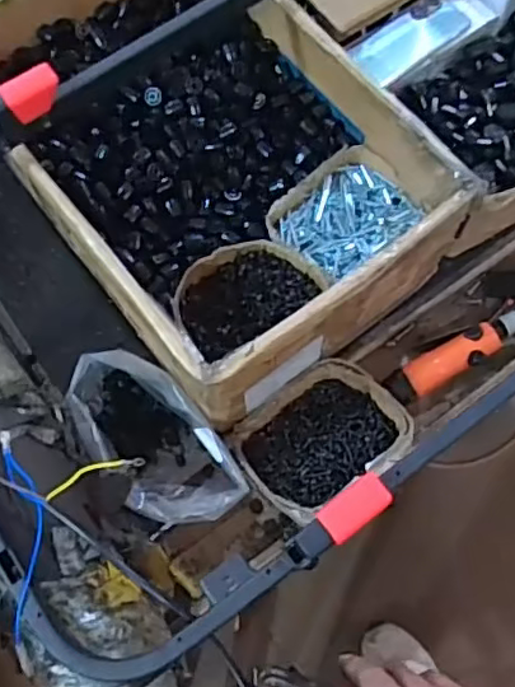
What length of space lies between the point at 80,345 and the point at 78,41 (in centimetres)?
37.8

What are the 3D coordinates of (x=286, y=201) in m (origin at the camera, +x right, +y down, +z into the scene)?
(0.033, -0.162, 0.814)

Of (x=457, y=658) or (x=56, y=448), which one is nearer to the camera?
(x=56, y=448)

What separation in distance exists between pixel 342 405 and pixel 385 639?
74.1 cm

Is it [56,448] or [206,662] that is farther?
[206,662]

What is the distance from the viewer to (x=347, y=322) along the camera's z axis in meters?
0.748

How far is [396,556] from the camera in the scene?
55.32 inches

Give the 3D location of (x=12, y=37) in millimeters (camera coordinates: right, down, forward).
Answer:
(-292, -363, 836)

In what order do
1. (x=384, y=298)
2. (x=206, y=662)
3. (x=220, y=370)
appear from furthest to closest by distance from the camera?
(x=206, y=662), (x=384, y=298), (x=220, y=370)

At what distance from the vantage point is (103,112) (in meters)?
0.850

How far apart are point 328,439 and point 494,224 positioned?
328 millimetres

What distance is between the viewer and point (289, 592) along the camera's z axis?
1.355 metres

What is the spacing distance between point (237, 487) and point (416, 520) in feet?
2.548

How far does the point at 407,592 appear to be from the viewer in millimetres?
1393

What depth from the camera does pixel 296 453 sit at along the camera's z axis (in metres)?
0.771

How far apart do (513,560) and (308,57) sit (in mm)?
1017

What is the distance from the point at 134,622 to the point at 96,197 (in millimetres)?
484

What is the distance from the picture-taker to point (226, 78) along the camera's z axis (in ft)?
2.843

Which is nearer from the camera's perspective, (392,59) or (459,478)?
(392,59)

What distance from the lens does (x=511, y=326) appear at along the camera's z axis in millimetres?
844

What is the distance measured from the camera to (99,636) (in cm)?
55.2

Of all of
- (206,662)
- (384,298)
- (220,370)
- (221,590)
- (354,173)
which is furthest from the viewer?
(206,662)

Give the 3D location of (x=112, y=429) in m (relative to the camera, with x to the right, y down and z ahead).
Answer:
(-0.161, 0.095, 0.791)
